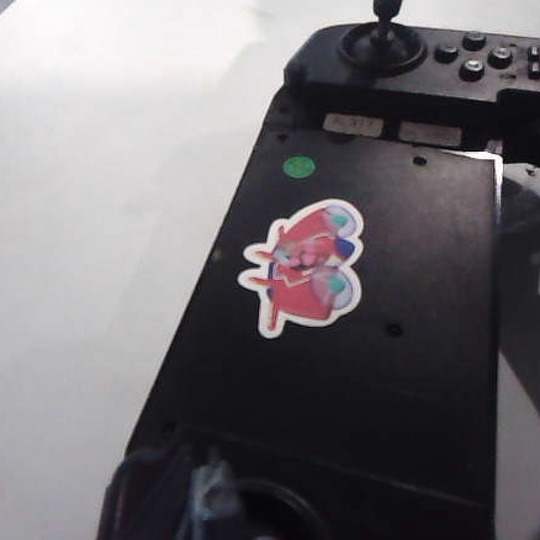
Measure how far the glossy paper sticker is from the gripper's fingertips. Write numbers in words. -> Seven centimetres
